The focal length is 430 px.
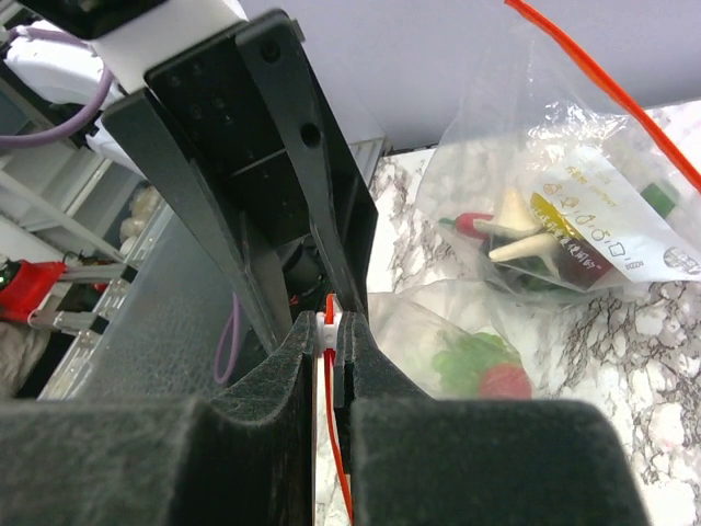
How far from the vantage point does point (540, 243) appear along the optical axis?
39.3 centimetres

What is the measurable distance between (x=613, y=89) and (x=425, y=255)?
0.301 m

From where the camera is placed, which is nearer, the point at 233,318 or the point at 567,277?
the point at 567,277

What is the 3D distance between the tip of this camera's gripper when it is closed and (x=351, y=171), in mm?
81

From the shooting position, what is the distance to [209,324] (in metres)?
0.681

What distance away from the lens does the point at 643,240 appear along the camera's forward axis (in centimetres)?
32.2

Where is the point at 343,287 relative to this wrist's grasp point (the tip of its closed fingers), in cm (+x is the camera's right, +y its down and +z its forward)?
(0.3, -0.9, 2.0)

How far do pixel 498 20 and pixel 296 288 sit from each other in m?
0.424

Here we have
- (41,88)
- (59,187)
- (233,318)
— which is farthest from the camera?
(59,187)

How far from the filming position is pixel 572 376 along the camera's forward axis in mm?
396

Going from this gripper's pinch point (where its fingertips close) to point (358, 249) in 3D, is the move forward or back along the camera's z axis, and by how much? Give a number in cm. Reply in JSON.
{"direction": "forward", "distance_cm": 5.2}

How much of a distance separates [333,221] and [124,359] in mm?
710

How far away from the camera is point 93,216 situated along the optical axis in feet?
7.288

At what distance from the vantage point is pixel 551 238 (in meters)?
0.380

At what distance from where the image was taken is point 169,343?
27.84 inches

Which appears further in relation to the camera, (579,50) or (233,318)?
(233,318)

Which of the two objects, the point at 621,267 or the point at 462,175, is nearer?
the point at 621,267

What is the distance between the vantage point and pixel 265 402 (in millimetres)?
73

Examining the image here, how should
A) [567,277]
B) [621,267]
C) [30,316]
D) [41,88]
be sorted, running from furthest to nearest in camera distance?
[30,316] > [41,88] > [567,277] > [621,267]

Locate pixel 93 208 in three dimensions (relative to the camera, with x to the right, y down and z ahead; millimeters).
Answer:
(-1350, -293, 2228)

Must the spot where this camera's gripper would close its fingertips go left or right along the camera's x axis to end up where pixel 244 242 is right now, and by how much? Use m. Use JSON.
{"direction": "left", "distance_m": 0.039}

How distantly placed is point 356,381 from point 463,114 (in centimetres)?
36.9

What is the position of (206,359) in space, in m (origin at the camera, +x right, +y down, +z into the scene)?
(-0.218, 0.141, 0.641)

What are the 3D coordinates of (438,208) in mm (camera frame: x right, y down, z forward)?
(98, -64, 489)

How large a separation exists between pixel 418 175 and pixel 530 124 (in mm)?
317

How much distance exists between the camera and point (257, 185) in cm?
19.9

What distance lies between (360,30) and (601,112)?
387 millimetres
